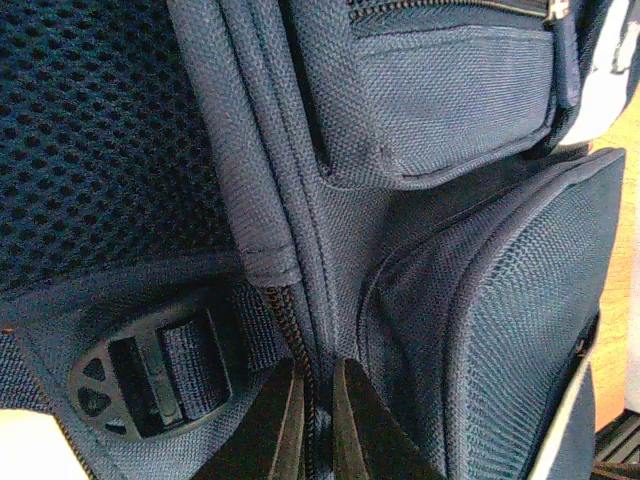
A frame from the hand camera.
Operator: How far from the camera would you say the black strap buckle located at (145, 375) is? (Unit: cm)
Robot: The camera is 10 cm from the black strap buckle located at (145, 375).
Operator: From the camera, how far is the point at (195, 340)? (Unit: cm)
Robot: 10 cm or so.
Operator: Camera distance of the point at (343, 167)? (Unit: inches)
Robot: 4 in.
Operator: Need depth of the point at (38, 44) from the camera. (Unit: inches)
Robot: Close to 3 in.
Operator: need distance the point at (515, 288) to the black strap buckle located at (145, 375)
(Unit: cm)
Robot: It's about 11 cm.
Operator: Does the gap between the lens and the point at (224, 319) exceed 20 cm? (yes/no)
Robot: no
